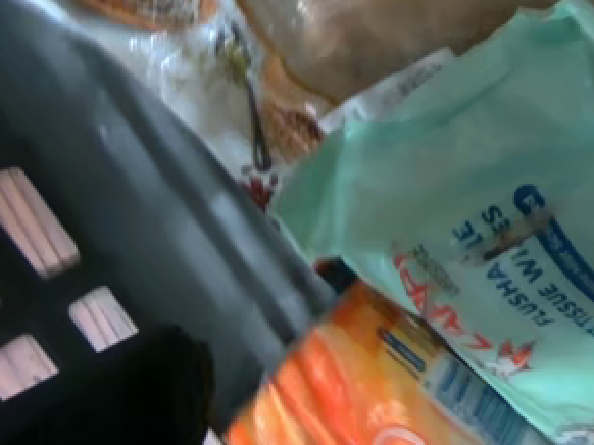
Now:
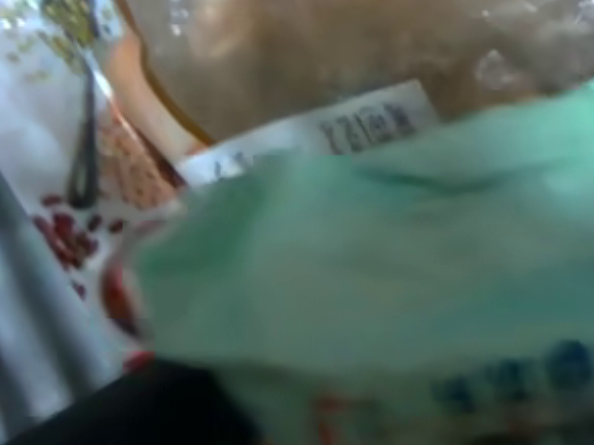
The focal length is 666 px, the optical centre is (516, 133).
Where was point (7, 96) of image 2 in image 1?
[207, 111]
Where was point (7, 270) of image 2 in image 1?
[240, 213]
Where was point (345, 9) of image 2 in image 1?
[393, 10]
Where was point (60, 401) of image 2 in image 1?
[294, 296]
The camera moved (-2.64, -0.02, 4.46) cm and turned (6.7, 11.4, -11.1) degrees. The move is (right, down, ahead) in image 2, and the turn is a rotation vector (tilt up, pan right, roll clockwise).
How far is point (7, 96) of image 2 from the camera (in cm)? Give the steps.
Same point in image 1: (207, 111)
Lens distortion: too large to triangulate
Depth ≈ 9.7 cm
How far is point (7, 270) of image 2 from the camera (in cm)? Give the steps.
Same point in image 1: (240, 213)
Lens distortion: too large to triangulate
Depth ≈ 11.2 cm
